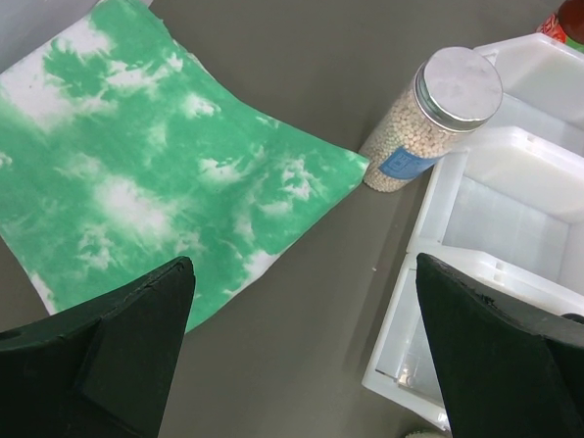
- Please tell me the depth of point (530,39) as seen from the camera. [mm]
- Maybe 361 mm.
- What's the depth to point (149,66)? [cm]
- 33.2 cm or so.
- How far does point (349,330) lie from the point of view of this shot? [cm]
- Around 34.6 cm.
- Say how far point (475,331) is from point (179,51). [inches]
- It comes to 13.2 in.
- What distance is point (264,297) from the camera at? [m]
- Somewhere near 0.342 m.
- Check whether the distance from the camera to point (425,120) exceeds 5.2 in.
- Yes
